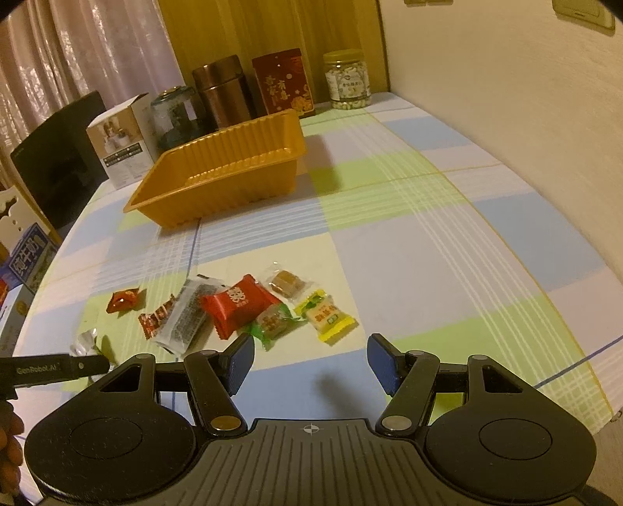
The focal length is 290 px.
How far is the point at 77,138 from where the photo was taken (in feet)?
2.014

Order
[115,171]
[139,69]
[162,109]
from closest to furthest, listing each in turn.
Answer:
[162,109] → [115,171] → [139,69]

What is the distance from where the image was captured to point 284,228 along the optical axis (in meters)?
0.342

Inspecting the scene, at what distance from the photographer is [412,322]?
225 millimetres

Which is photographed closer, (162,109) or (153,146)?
(162,109)

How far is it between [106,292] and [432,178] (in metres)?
0.477

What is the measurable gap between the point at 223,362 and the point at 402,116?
59.7cm

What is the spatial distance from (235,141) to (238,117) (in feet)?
0.445

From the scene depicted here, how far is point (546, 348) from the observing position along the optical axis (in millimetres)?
174

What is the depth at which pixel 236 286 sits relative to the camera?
0.254 m

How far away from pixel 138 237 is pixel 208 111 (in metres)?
0.341

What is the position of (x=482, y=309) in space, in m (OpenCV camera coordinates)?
(0.147, 0.034, 0.217)

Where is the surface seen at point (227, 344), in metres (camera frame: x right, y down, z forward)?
(-0.075, 0.066, 0.247)

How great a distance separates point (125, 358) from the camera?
254 mm

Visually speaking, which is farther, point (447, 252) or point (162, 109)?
point (162, 109)

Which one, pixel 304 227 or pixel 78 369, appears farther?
pixel 304 227

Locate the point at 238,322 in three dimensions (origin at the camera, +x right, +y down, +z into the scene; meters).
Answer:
(-0.061, 0.044, 0.239)

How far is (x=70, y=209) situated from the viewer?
75.5cm

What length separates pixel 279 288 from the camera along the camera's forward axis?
0.267 m

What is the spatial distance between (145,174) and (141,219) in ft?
0.674

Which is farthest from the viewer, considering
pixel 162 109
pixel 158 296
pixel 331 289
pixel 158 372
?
pixel 162 109

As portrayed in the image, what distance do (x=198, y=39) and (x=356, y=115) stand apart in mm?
424

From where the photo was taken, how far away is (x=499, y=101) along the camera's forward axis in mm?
309
